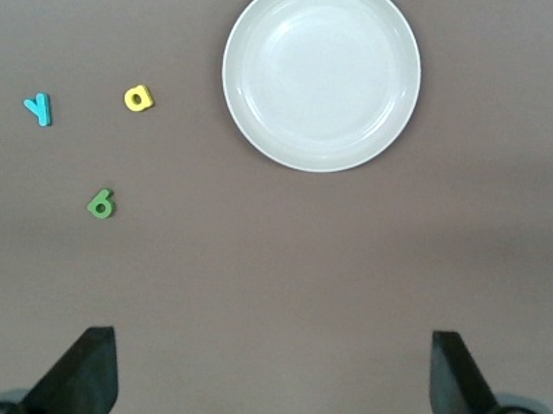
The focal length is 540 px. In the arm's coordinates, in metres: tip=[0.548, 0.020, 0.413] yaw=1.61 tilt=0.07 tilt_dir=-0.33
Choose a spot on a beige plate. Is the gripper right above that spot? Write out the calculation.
Beige plate: pixel (323, 74)
Where the gripper would land: (309, 134)
Error right in the picture ≈ 0.015 m
Error up in the picture ≈ 0.063 m
Picture right, in the arm's axes = (cos(yaw), sin(yaw)) = (cos(1.61), sin(1.61)) = (-0.039, 0.999)
Picture up, in the arm's axes = (-sin(yaw), cos(yaw)) = (-0.999, -0.039)
Move = error right × picture right + error up × picture up = 0.015 × (-0.039, 0.999) + 0.063 × (-0.999, -0.039) = (-0.064, 0.013) m
Target = tip + move = (0.548, 0.020) + (-0.064, 0.013) = (0.484, 0.033) m
Distance to move = √((-0.064)² + 0.013²) = 0.065 m
Lined up (within 0.02 m)? 0.065 ≥ 0.02, so no
